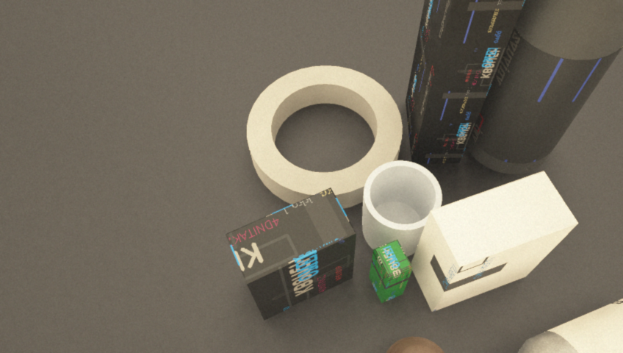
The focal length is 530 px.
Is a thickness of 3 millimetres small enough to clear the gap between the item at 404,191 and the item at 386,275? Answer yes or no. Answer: yes
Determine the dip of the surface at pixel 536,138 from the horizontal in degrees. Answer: 90
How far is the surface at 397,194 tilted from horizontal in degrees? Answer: 88
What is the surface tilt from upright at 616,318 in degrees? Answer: 49
